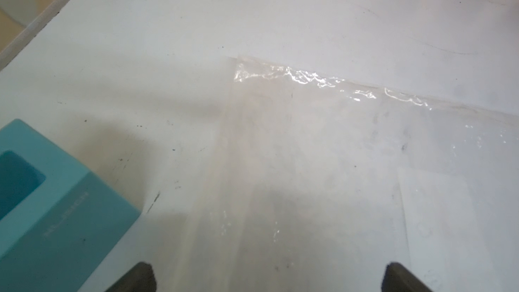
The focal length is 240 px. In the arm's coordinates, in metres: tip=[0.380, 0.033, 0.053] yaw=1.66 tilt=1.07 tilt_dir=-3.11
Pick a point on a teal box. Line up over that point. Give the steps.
Teal box: pixel (25, 242)
Where the gripper would land: (259, 288)
Gap right in the image ≈ -0.086 m
Gap up in the image ≈ 0.010 m
Image right, in the arm's axes = (cos(yaw), sin(yaw)) = (cos(1.66), sin(1.66)) = (-0.089, 0.996)
Image up, in the arm's axes = (-sin(yaw), cos(yaw)) = (-0.996, -0.089)
Move = gap right * image right + gap up * image up = -0.086 * (-0.089, 0.996) + 0.010 * (-0.996, -0.089) = (-0.002, -0.087) m
New position = tip + move = (0.380, 0.033) + (-0.002, -0.087) = (0.378, -0.054) m
Length of the move = sqrt((-0.002)^2 + (-0.087)^2) = 0.087 m
Already lined up (within 0.02 m)? 0.087 >= 0.02, so no
